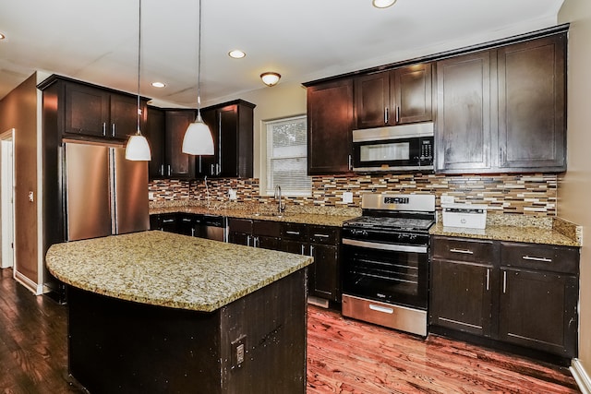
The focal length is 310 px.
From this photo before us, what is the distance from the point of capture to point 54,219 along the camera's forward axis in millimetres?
3402

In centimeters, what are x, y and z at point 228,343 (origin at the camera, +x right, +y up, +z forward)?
(-26, -56, 119)

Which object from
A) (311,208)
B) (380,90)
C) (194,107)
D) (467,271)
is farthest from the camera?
(194,107)

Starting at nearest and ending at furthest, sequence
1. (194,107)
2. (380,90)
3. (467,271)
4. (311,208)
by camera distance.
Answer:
1. (467,271)
2. (380,90)
3. (311,208)
4. (194,107)

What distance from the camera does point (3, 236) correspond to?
4.70m

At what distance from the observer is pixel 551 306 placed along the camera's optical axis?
2.16 meters

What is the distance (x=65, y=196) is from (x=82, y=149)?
1.78ft

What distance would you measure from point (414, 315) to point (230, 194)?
121 inches

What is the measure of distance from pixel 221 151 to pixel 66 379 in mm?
3041

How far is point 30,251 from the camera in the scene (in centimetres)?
384

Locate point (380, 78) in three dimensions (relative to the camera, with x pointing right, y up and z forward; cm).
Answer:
(84, 116, 303)

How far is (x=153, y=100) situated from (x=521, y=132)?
480cm

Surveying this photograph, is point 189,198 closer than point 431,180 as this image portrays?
No

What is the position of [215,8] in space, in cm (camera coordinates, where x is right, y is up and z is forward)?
(-62, 146, 240)

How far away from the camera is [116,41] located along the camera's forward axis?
292 cm

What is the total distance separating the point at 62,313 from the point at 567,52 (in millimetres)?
4986

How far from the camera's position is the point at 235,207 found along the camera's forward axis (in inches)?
185

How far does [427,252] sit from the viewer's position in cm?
255

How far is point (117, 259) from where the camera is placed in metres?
1.62

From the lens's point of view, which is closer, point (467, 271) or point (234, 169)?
point (467, 271)

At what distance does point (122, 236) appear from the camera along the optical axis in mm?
2312

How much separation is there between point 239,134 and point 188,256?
110 inches

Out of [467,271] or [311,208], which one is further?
[311,208]
